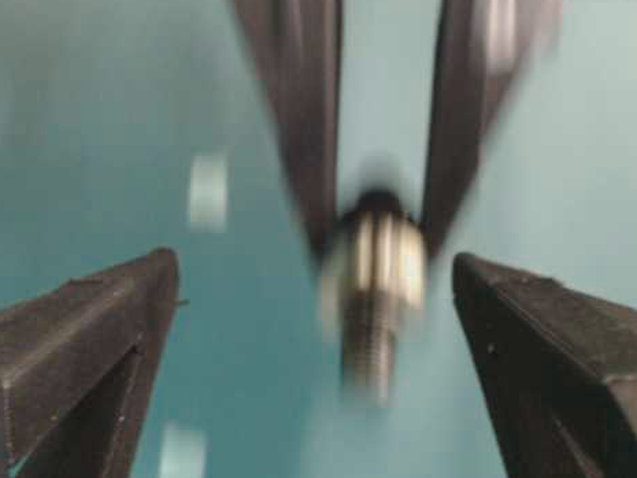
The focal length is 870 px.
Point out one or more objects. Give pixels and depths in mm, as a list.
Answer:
- blurred washer [373, 263]: 161 mm

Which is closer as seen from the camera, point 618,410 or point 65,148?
point 618,410

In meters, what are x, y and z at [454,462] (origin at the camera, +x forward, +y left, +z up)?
(0.228, -0.035, -0.058)

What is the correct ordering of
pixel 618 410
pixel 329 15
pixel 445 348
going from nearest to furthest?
pixel 618 410 → pixel 329 15 → pixel 445 348

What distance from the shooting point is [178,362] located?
0.230 metres

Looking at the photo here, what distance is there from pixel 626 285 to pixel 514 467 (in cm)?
14.4

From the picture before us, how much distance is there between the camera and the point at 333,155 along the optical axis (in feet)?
0.593

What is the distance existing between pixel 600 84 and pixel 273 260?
13.9 centimetres

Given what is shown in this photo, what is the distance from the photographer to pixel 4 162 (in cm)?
24.9

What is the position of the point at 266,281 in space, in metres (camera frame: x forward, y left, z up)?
(0.243, 0.014, -0.012)

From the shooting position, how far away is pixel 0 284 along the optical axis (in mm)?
231

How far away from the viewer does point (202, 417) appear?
224 mm

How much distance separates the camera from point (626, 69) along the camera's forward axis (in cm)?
30.8

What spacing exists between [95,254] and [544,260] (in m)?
0.130

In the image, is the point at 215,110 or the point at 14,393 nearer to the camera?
the point at 14,393

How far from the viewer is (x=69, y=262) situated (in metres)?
0.238

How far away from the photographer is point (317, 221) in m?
0.182

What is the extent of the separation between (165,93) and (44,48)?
0.131 feet
